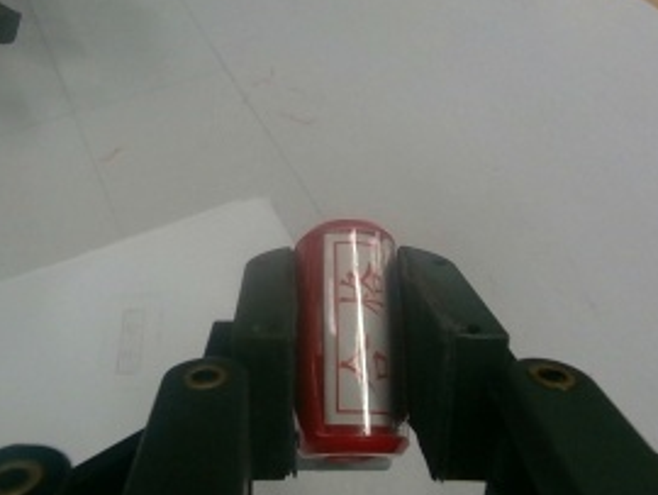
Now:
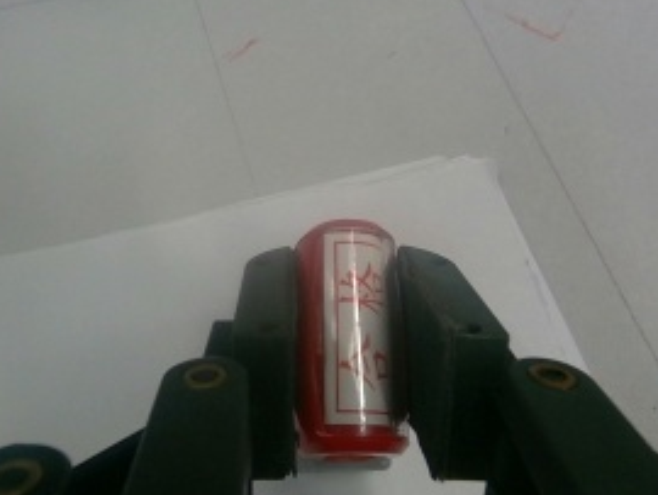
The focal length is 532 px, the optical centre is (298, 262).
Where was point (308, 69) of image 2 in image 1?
[154, 162]
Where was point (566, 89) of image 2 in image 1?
[318, 151]
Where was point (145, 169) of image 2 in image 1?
[51, 234]
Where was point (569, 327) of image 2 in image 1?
hidden
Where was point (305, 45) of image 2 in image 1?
[152, 148]
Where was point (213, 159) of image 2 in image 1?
[95, 222]
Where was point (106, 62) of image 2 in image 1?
[21, 174]
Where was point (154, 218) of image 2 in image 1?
[58, 261]
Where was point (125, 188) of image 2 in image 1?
[38, 247]
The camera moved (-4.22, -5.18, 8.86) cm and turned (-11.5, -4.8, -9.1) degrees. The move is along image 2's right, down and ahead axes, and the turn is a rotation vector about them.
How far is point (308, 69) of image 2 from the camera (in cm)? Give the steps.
Match in image 1: (154, 162)
Lens distortion: small
With the camera's turn undone = (154, 162) rotated by (11.5, 4.8, 9.1) degrees = (220, 29)
Shift in x = 220 - 308 = -88 px
Pixels from centre = 220 - 298 = -78 px
Depth = (focal length * move right - pixels from centre * move ahead) / shift = (532 * (-4.22) - (-78) * 8.86) / (-88) = (-2245.04 - (-691.08)) / (-88) = -1553.96 / (-88) = 17.7 cm
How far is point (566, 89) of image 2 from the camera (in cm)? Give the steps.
Match in image 1: (318, 151)
Lens distortion: small
With the camera's turn undone = (318, 151) rotated by (11.5, 4.8, 9.1) degrees = (393, 41)
Shift in x = 393 - 566 = -173 px
Pixels from centre = 393 - 298 = 95 px
Depth = (focal length * move right - pixels from centre * move ahead) / shift = (532 * (-4.22) - 95 * 8.86) / (-173) = (-2245.04 - 841.7) / (-173) = -3086.74 / (-173) = 17.8 cm
